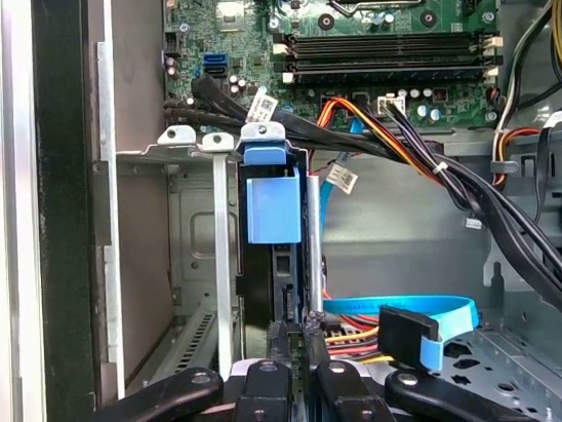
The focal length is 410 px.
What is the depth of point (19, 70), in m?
0.32
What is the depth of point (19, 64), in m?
0.32
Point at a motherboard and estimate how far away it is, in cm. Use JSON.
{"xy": [370, 16], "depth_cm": 29.6}
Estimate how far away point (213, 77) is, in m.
0.29
